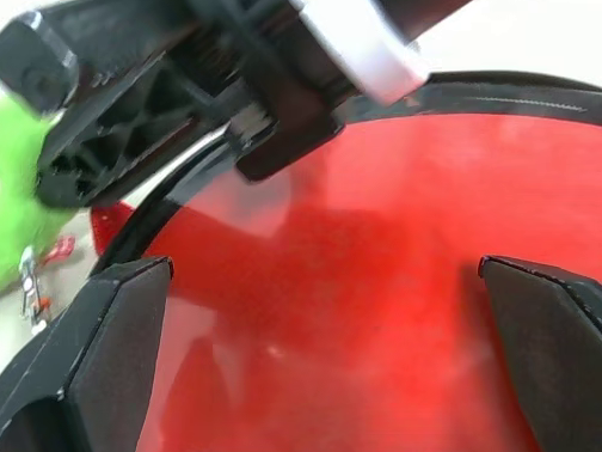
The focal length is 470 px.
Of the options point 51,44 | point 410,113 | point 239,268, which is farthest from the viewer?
point 410,113

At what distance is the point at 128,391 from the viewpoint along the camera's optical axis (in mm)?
74

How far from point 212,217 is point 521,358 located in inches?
3.65

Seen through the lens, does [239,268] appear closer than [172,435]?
No

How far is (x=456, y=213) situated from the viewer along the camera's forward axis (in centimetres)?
12.9

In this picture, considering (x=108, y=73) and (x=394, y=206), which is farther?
(x=394, y=206)

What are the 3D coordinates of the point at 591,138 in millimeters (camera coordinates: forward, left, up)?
(135, -82, 25)

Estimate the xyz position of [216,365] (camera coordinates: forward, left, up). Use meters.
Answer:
(0.111, 0.020, -0.033)

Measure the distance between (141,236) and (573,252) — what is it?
4.67 inches

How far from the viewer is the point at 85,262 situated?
6.73 inches

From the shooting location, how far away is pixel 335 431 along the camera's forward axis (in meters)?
0.096

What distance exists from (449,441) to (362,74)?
2.84 inches

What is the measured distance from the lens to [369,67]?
8.5 centimetres

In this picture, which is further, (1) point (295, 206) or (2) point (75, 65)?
(1) point (295, 206)

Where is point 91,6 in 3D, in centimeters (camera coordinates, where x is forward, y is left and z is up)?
(7.4, 3.3, 3.5)

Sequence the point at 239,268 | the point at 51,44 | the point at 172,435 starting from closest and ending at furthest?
the point at 51,44
the point at 172,435
the point at 239,268

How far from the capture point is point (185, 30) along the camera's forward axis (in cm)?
8.8

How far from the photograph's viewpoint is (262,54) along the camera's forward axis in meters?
0.088

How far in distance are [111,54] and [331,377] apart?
0.251 ft

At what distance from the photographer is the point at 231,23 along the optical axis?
0.084 m

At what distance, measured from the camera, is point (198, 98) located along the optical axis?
100 mm

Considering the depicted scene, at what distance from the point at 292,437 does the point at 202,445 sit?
20 mm

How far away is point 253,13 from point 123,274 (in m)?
0.052
